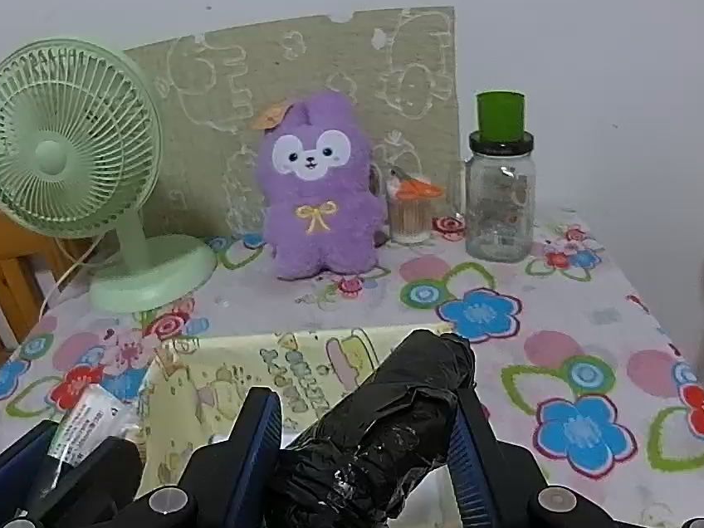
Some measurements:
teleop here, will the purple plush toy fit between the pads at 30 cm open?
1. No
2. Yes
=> 2. Yes
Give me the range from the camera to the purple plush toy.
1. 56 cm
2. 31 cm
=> 1. 56 cm
